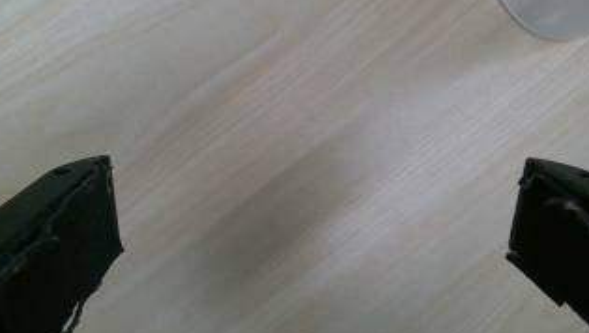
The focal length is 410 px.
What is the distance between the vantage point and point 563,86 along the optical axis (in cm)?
17.2

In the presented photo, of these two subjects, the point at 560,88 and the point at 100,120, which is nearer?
the point at 100,120

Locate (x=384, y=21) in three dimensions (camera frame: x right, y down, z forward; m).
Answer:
(0.036, -0.058, 0.161)

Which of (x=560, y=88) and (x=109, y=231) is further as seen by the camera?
(x=560, y=88)

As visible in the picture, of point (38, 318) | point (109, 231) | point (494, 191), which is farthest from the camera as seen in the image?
point (494, 191)

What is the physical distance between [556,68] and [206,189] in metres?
0.152

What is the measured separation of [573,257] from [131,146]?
13.7cm

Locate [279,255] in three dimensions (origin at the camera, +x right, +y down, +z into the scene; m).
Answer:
(-0.006, 0.035, 0.161)

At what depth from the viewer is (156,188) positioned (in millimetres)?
153

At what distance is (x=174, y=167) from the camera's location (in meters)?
0.154

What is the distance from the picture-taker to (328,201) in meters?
0.162

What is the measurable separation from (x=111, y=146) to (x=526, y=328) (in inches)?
7.24

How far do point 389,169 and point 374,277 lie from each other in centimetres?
4.4

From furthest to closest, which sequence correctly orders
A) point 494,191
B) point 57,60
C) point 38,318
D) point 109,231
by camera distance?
point 494,191, point 57,60, point 109,231, point 38,318

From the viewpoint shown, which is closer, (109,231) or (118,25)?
(109,231)

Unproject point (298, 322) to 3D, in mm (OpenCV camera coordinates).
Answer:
(1, 62, 163)

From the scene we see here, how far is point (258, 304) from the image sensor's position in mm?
161

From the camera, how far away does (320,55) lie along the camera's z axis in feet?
0.520

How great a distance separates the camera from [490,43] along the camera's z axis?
6.58 inches

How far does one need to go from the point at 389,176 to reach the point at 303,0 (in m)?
0.077

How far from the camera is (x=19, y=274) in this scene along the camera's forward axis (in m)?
0.060

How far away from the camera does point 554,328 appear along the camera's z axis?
6.97 inches

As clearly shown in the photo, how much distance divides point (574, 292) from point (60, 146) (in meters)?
0.159
